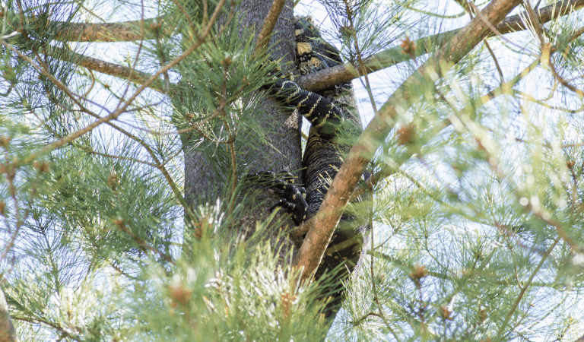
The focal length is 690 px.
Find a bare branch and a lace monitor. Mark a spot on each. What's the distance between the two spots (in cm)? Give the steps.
Bare branch: at (103, 66), depth ≈ 180.9 cm
Lace monitor: at (322, 153), depth ≈ 217.6 cm
Offset in the image plane ≈ 63.3 cm
Depth offset = 217.6 - 180.9 = 36.7 cm
Distance = √(offset in the image plane² + depth offset²) = √(63.3² + 36.7²) = 73.2 cm
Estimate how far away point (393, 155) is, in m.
1.145
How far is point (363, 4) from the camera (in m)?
1.462
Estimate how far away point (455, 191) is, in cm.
113.7
